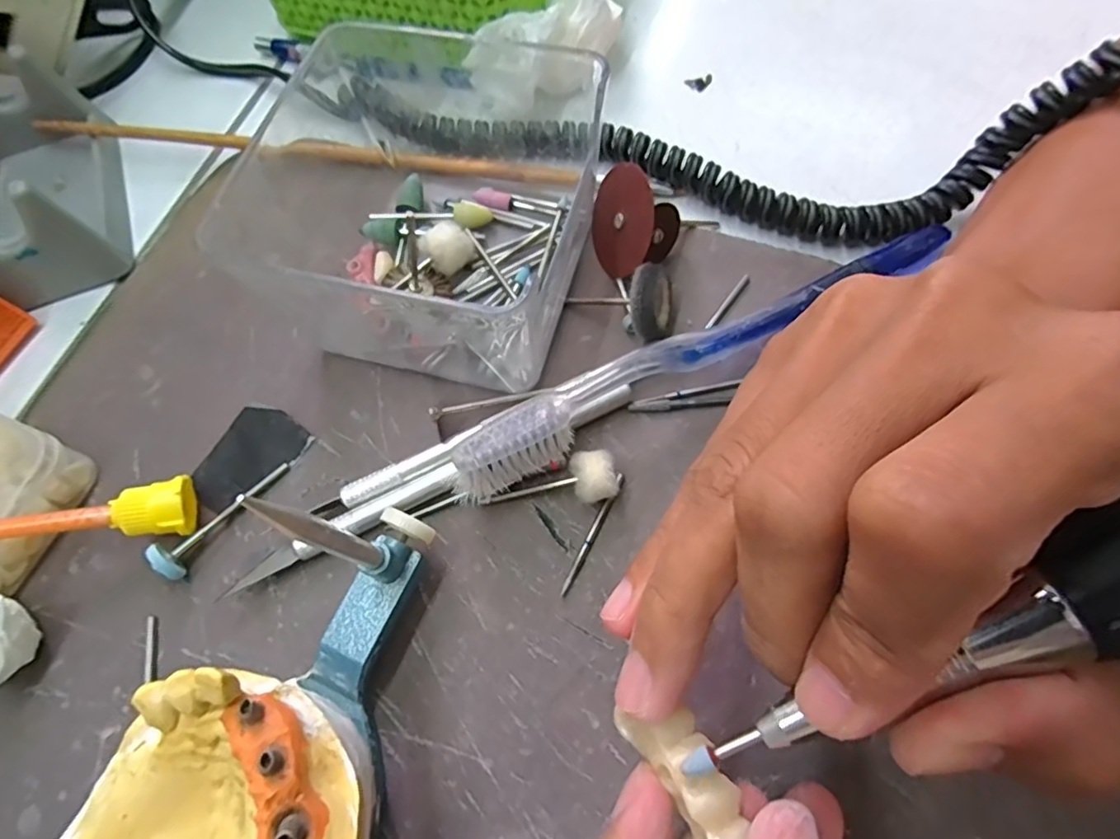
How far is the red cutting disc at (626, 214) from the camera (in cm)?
20.8
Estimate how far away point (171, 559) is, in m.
0.179
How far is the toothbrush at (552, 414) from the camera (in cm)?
19.1
